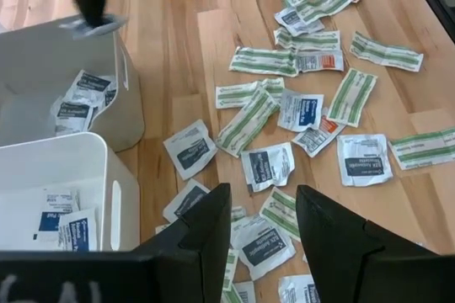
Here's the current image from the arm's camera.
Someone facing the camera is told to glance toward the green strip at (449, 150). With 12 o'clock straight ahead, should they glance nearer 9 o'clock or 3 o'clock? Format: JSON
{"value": "9 o'clock"}

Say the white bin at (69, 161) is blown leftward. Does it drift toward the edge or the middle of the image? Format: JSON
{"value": "the edge"}

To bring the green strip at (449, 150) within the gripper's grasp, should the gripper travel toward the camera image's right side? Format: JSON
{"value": "yes"}

